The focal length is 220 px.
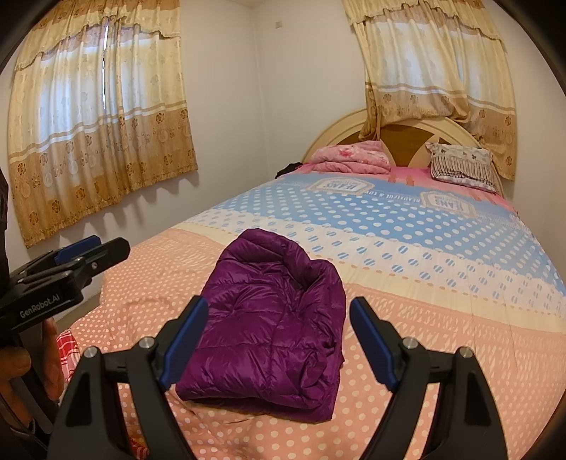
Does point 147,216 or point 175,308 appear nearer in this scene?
point 175,308

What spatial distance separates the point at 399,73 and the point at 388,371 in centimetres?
190.9

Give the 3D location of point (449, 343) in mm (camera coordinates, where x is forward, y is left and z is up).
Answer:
(251, -295, -176)

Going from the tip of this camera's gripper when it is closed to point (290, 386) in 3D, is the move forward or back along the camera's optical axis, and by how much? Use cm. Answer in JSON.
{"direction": "forward", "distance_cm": 6.4}

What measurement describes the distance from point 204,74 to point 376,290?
6.604 feet

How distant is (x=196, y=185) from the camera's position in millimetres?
1699

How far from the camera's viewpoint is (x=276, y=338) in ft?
0.80

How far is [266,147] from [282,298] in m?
2.24

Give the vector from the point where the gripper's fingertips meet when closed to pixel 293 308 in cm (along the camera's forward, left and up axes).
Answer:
(18.1, -2.3, -6.4)

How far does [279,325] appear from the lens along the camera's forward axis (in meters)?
0.26

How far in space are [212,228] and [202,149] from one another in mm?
1219

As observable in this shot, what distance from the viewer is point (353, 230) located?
634 mm

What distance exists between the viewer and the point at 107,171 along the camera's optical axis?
3.338 feet

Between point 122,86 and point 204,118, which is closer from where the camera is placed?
point 122,86

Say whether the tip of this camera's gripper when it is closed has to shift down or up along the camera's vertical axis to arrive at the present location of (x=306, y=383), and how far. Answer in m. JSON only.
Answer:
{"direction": "down", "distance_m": 0.121}

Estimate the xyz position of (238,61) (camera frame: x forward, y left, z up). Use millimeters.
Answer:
(1599, 387, 1792)

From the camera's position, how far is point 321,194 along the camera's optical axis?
983 millimetres

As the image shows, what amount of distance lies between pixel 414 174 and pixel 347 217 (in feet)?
3.05

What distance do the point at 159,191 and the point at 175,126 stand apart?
1.683 ft

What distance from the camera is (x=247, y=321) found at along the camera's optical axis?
0.880 feet

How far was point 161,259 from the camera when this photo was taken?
1.930 ft

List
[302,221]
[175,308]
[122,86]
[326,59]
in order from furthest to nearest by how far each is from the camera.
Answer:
[326,59] > [122,86] > [302,221] > [175,308]

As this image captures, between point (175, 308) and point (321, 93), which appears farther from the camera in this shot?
point (321, 93)

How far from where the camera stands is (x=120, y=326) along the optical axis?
374 millimetres

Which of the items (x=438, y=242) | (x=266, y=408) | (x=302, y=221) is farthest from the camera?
(x=302, y=221)

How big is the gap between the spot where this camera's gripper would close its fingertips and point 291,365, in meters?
0.13

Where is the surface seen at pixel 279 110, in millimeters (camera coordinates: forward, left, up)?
(1954, -25, 1342)
